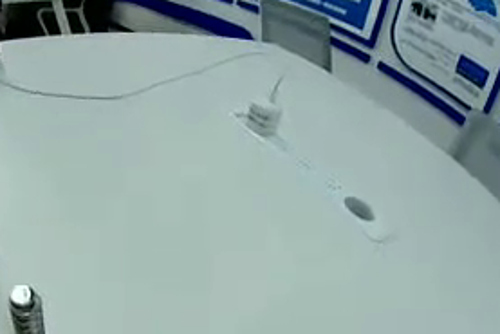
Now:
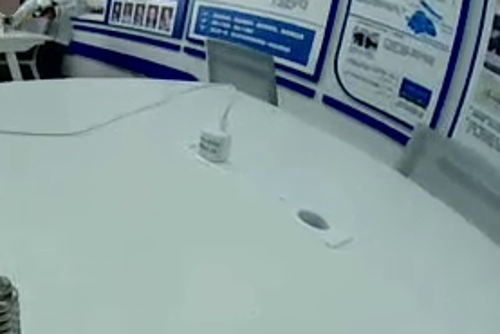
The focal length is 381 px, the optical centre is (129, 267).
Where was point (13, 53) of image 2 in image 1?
[60, 1]
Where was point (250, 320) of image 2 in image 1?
[279, 324]
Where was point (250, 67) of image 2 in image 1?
[304, 26]
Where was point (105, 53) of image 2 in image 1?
[156, 1]
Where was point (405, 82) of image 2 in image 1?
[462, 58]
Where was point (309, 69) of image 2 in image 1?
[365, 33]
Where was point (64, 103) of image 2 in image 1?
[107, 63]
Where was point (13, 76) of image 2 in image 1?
[59, 25]
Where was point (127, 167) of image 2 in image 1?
[169, 138]
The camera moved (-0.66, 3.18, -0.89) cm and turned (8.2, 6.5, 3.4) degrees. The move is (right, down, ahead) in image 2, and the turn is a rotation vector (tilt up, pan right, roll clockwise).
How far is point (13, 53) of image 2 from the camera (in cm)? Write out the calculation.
Match in image 1: (60, 1)
Lens distortion: too large to triangulate
Depth ≈ 187.7 cm
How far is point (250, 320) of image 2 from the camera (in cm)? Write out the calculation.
Match in image 1: (279, 324)
Lens distortion: too large to triangulate
Depth ≈ 25.9 cm
